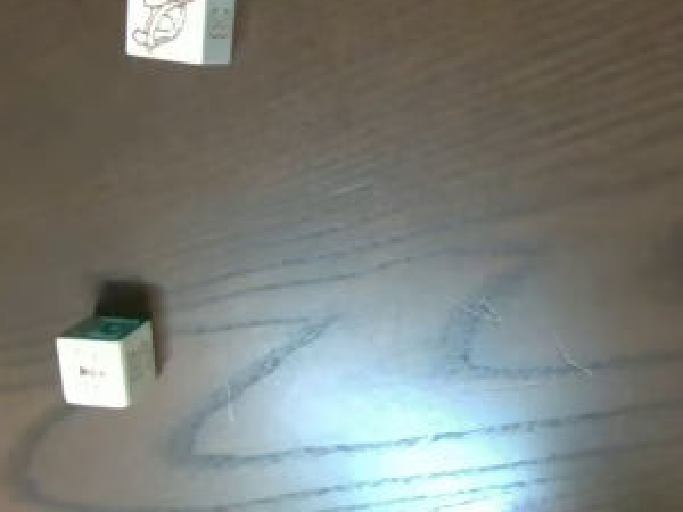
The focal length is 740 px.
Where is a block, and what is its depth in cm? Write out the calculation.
Location: (178, 3)
Edges: (129, 11), (233, 22)
Span in pixels = √((233 - 129)² + (22 - 11)²) = 105 px
Physical span ≈ 3.7 cm
Depth = focal length × physical span / span in pixels = 740 × 3.7 / 105 = 26.1 cm
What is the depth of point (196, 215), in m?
0.311
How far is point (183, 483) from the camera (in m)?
0.355
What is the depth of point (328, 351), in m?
0.317
